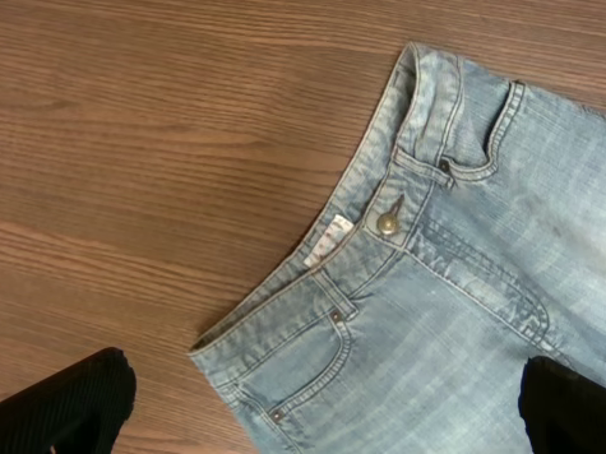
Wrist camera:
- Please say if the denim shorts at (519, 237) is on the left or right of the tool. Answer in JSON.
- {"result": "right"}
- Robot, how far forward along the approach axis is the denim shorts at (519, 237) from your fingertips (centimetres)? Answer in JSON.
- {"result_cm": 23.1}
